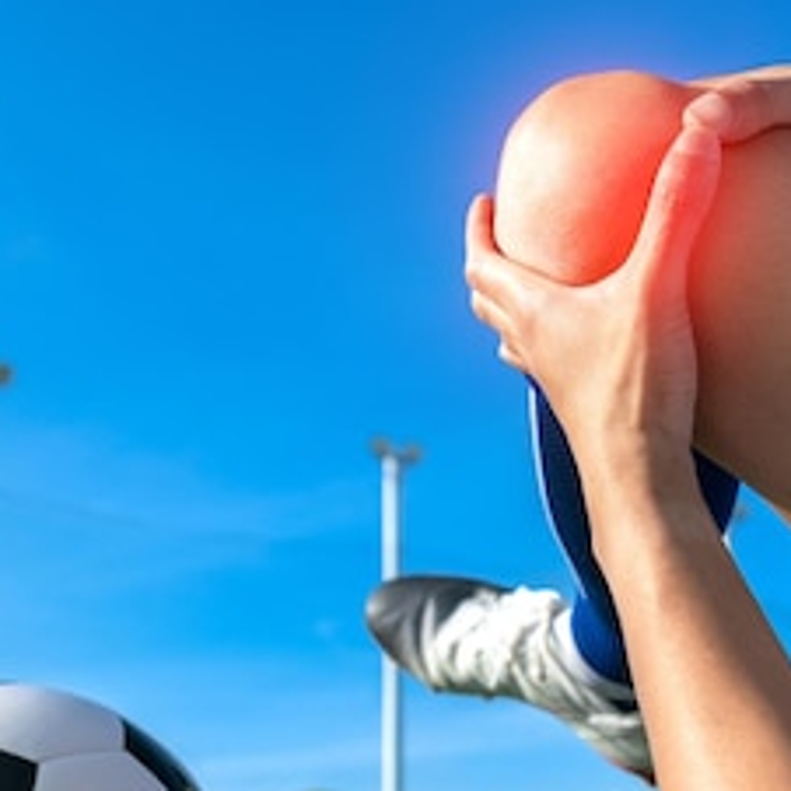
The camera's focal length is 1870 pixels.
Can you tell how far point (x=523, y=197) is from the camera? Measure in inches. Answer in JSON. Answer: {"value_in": 27.1}
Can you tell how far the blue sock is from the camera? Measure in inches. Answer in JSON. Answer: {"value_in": 34.1}
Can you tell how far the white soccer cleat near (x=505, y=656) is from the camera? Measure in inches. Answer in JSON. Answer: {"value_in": 45.9}
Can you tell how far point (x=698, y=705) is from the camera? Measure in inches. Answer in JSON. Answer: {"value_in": 22.8}
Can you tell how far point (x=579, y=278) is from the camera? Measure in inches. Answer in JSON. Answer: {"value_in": 26.9}
